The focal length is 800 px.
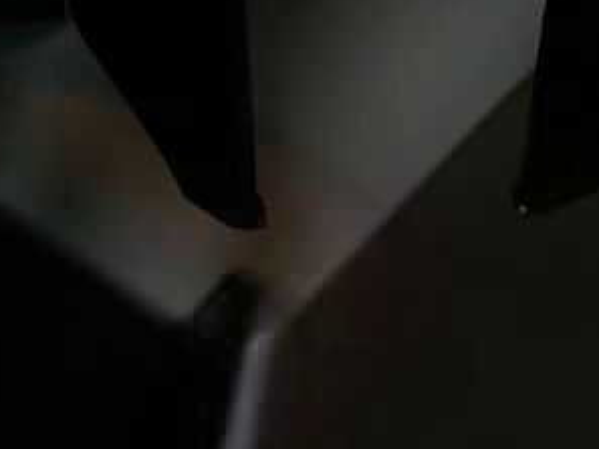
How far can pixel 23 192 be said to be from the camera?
829 millimetres

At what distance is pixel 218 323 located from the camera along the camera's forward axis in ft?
2.73

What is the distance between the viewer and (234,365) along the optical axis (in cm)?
79.3

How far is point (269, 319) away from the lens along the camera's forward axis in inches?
33.23

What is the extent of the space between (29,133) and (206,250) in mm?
208

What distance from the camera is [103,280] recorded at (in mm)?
830

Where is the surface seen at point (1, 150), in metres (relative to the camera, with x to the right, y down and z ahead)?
(-0.298, -0.073, 0.818)

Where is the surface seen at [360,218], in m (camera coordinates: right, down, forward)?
(0.060, -0.005, 0.795)

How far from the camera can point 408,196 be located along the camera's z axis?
2.557 feet

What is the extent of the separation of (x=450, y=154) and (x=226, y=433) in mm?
333

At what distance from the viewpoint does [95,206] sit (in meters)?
0.83

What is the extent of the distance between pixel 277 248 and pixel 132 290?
0.16 metres

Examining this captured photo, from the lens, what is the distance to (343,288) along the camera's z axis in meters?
0.79

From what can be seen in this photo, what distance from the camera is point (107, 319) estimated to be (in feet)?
2.61

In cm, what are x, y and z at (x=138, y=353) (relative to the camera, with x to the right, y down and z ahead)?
(-15.8, 12.7, 78.0)
